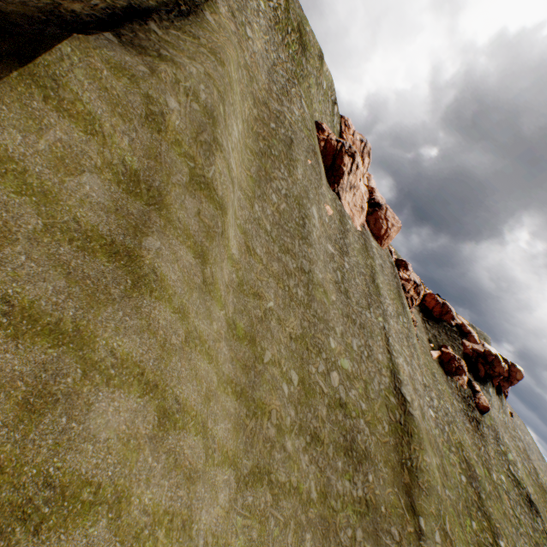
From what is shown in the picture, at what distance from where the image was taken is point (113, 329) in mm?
8938

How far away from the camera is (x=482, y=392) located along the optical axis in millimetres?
56028

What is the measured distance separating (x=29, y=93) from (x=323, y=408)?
2420cm

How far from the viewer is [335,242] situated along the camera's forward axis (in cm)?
3625

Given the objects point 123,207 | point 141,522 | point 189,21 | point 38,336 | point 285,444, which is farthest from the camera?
point 189,21

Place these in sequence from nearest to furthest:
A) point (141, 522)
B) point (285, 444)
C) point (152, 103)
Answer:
point (141, 522) < point (152, 103) < point (285, 444)

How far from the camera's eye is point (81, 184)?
31.6 ft

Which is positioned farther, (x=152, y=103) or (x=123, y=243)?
(x=152, y=103)

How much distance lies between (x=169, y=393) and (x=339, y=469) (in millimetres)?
16904

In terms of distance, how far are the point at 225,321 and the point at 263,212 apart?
38.4 feet

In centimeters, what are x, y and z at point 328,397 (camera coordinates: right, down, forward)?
(462, 1035, 2292)

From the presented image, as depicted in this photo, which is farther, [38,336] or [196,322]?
[196,322]

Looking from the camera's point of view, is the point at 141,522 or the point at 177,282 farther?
the point at 177,282

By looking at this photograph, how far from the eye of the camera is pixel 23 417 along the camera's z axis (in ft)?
21.8

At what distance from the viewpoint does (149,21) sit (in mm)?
16298

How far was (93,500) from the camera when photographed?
725cm

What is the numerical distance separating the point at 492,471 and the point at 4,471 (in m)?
61.7

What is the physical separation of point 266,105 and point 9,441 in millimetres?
34433

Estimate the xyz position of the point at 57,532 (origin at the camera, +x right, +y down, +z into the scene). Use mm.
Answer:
(-5116, 6130, 6484)

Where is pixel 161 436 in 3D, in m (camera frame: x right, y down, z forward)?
(-3.90, 5.70, 9.57)

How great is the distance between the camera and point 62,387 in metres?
7.40

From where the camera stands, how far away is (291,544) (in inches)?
591

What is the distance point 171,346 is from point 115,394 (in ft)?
8.64
